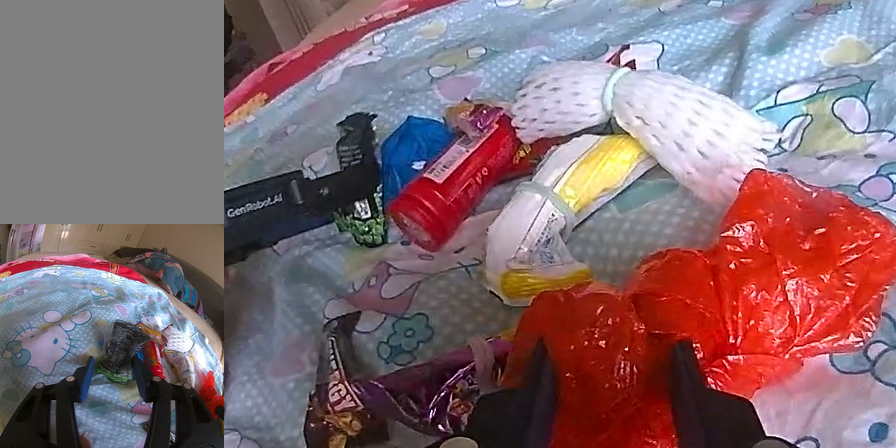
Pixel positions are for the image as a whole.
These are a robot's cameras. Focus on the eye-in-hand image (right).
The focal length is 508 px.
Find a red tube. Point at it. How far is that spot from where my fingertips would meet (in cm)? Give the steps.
Where the fingertips would meet: at (618, 369), depth ~ 12.9 cm
Red tube: at (454, 184), depth ~ 25.2 cm
Forward = object depth - fingertip depth = 25.2 - 12.9 = 12.3 cm
Right of the fingertips ~ -8.4 cm
Down from the fingertips ~ -6.0 cm
Straight-line distance = sqrt(forward**2 + right**2 + down**2) = sqrt(12.3**2 + (-8.4)**2 + (-6.0)**2) = 16.1 cm
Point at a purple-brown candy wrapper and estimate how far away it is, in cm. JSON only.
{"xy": [388, 398], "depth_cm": 14.9}
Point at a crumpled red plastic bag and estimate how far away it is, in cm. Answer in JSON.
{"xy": [751, 283], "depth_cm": 14.3}
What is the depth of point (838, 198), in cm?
17.3
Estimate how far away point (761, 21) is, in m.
0.336
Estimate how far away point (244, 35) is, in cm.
173.3
